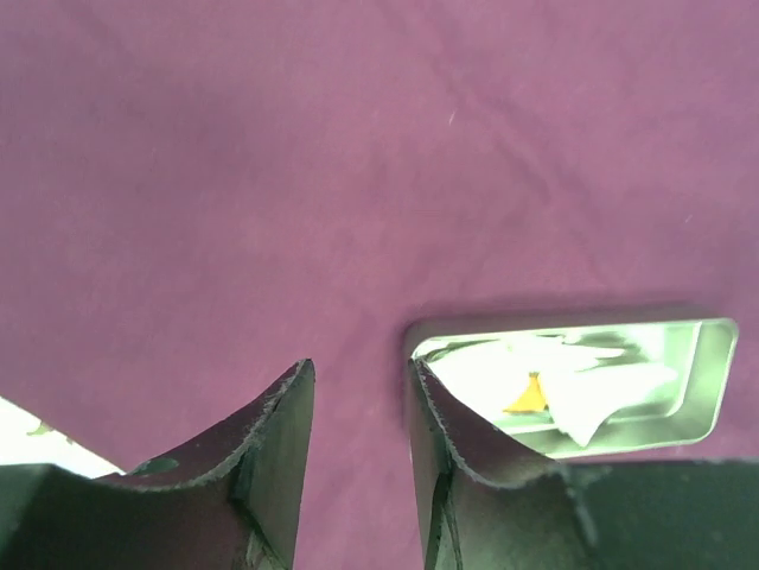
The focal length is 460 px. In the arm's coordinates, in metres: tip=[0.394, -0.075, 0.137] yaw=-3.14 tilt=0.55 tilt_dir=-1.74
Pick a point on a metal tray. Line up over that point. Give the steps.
Metal tray: at (678, 415)
Spot straight below the gripper: (348, 269)
Offset right in the image ≈ 0.225 m
Offset up in the image ≈ -0.107 m
Image right, in the arm's axes = (cos(yaw), sin(yaw)) = (cos(-3.14), sin(-3.14)) = (-1.000, -0.002)
Image up, in the arm's axes = (-sin(yaw), cos(yaw)) = (0.002, -1.000)
Move = offset right · image right + offset up · image up = 0.225 · (-1.000, -0.002) + (-0.107) · (0.002, -1.000) = (-0.225, 0.107) m
New position = tip + move = (0.394, -0.075) + (-0.225, 0.107) = (0.169, 0.032) m
Length of the move = √((-0.225)² + 0.107²) = 0.249 m
Lined up before the move (within 0.02 m)? 0.249 ≥ 0.02, so no
